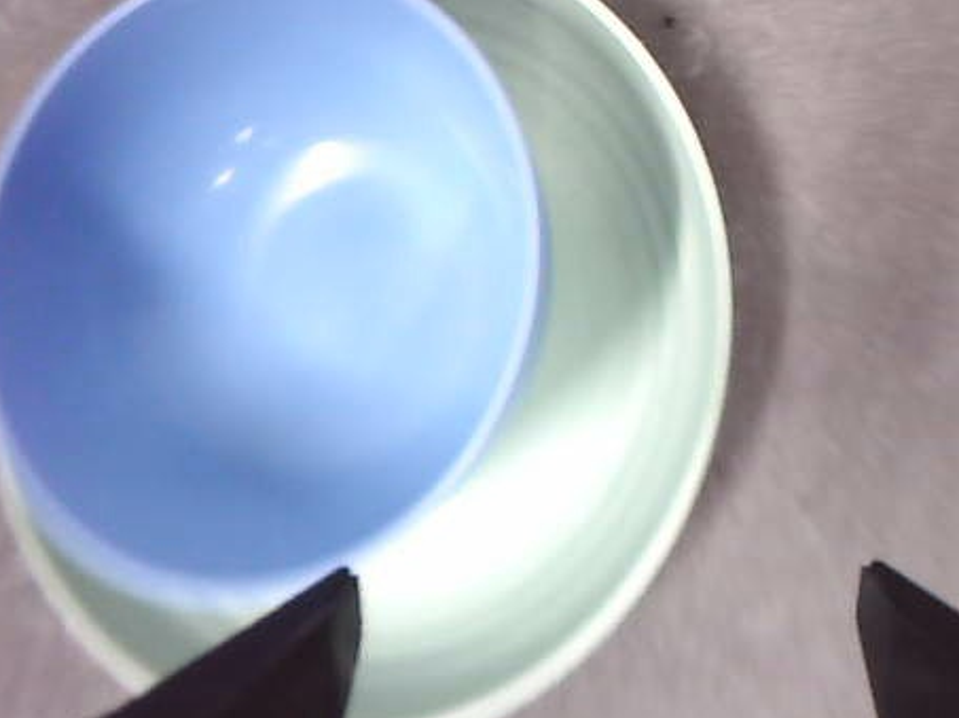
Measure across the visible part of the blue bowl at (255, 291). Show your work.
Actual size ≈ 13.6 cm
Opposite edges: (112, 12), (388, 530)
Size in the image = √((388 - 112)² + (530 - 12)²) = 587 px
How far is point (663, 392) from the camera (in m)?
0.228
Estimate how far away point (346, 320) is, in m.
0.262
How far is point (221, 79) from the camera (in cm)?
24.3
